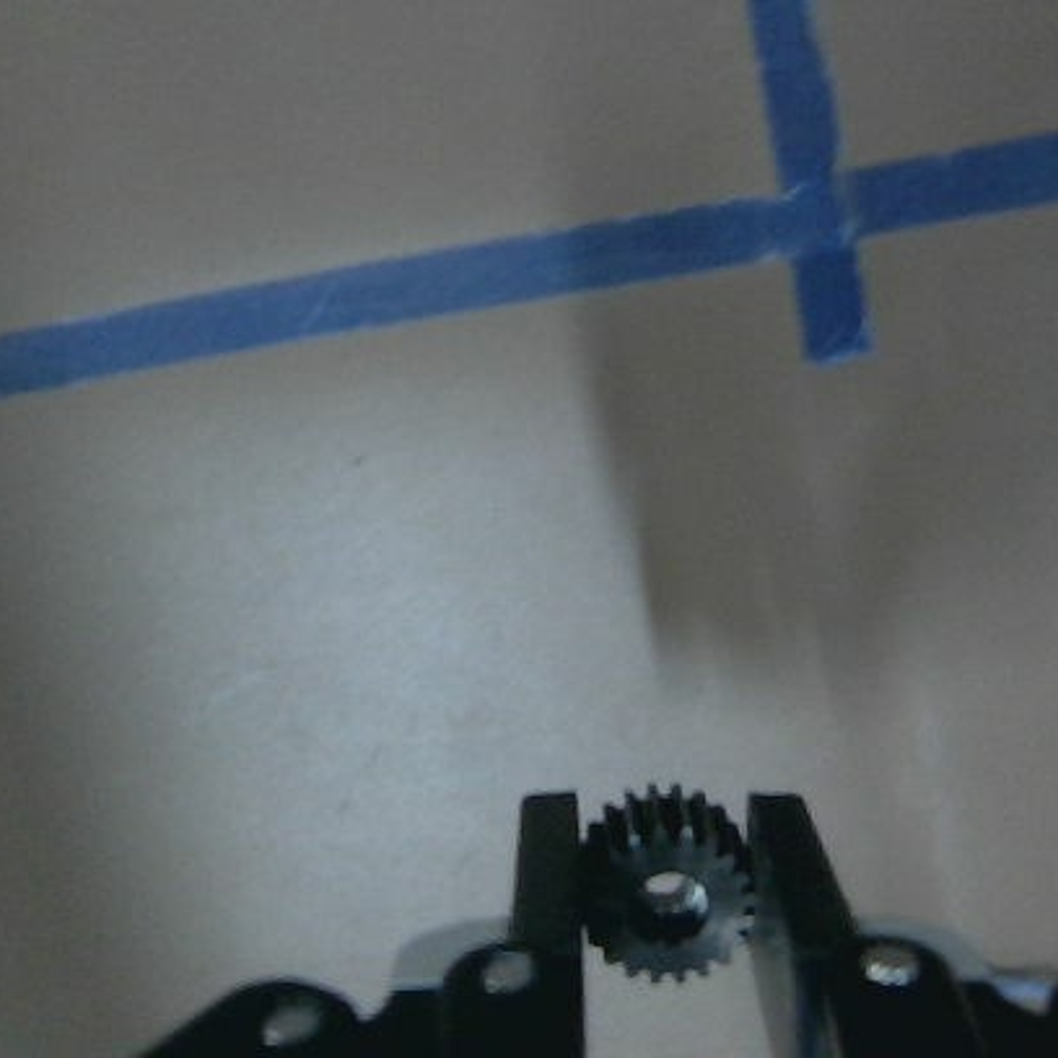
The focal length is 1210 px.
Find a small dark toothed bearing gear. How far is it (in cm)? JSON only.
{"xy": [667, 882], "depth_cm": 14.8}
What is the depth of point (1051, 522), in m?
0.183
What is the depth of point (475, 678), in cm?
19.7
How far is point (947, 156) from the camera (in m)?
0.174
